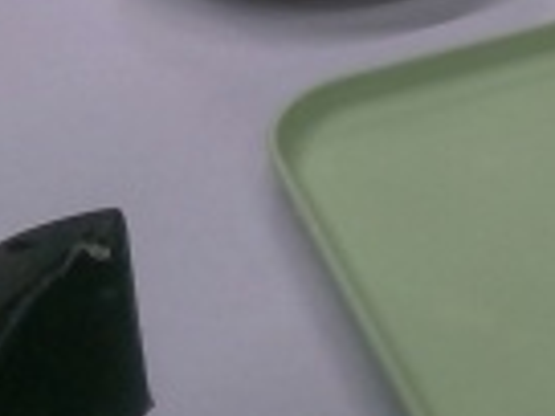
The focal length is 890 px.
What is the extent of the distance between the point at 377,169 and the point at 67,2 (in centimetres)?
18.0

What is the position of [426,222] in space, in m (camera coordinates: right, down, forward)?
(0.044, 0.004, 0.255)

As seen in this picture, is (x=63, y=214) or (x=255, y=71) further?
(x=255, y=71)

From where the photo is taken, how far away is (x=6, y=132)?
32.3 centimetres

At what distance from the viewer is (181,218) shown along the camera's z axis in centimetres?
27.8

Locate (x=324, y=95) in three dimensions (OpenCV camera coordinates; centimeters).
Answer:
(1.6, -3.7, 29.4)

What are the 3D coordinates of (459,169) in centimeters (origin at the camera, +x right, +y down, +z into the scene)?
(5.7, -1.2, 27.0)

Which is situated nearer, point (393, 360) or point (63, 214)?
point (393, 360)

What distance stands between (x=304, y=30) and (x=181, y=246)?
0.125m

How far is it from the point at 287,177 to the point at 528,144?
0.080m

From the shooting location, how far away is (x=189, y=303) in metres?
0.250

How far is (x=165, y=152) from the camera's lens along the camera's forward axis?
30.4 centimetres

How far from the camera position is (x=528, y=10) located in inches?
13.73

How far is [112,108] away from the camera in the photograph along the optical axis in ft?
1.074

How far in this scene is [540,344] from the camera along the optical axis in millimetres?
216

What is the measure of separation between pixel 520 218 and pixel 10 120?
0.181 m

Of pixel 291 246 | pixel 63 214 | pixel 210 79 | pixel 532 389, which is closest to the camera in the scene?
pixel 532 389

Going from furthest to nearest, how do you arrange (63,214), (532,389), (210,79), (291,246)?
1. (210,79)
2. (63,214)
3. (291,246)
4. (532,389)

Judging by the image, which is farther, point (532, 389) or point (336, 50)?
point (336, 50)

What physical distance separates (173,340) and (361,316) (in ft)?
0.171

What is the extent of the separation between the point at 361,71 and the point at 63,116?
0.347ft

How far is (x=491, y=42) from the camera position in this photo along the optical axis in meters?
0.304

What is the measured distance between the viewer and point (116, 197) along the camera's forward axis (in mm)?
289
